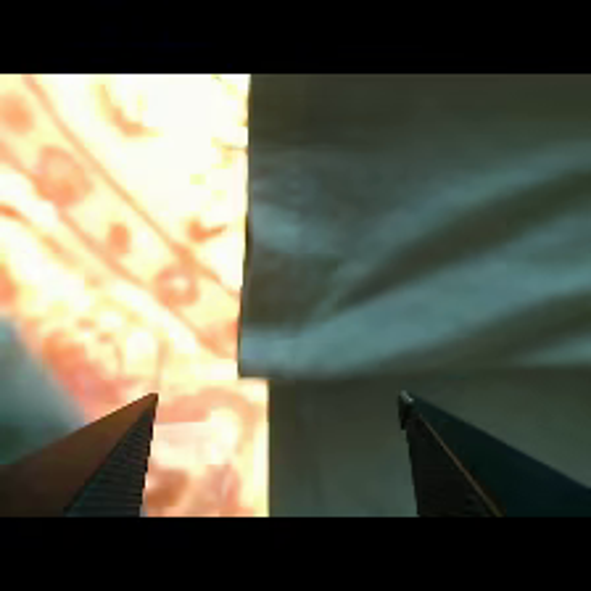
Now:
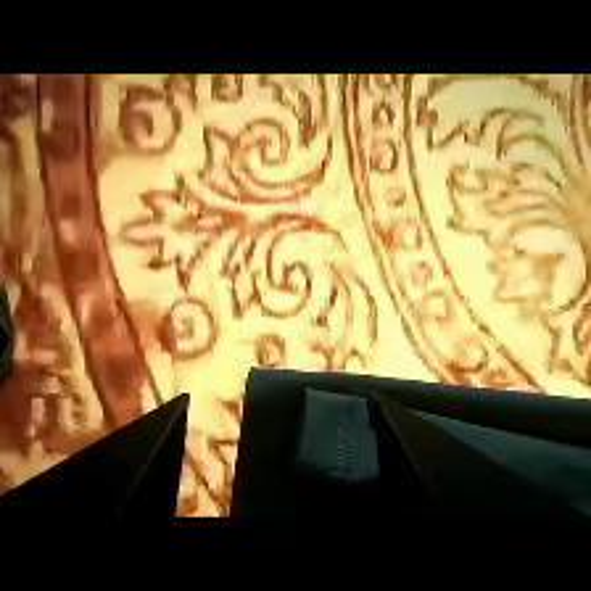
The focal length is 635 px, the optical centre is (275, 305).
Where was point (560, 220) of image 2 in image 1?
out of view
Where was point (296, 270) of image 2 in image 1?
out of view
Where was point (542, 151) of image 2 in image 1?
out of view
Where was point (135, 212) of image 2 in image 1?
out of view
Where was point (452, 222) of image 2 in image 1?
out of view
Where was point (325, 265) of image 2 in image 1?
out of view
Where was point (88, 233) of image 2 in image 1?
out of view
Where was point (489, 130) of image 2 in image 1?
out of view
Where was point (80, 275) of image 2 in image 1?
out of view
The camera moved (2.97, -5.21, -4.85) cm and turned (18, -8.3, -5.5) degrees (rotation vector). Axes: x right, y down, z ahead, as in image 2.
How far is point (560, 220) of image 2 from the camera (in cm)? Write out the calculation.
In image 1: out of view, so can't triangulate
Depth by eye ≈ 29.2 cm
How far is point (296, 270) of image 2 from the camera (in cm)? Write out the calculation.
In image 1: out of view, so can't triangulate
Depth by eye ≈ 30.6 cm
